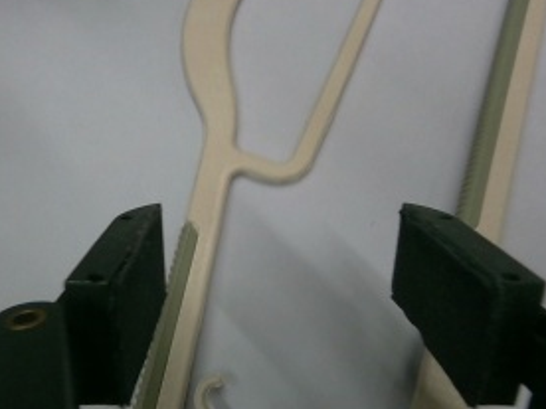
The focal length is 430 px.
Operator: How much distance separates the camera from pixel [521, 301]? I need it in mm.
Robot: Around 68 millimeters.
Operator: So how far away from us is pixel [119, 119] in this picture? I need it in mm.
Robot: Around 155 millimeters.
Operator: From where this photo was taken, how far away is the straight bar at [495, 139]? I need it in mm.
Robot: Around 143 millimeters.
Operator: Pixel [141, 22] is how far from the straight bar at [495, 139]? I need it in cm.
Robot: Around 14.1 centimeters.
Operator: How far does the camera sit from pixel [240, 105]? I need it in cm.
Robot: Around 15.6 centimeters.
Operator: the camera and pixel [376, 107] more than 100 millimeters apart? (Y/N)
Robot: Y.
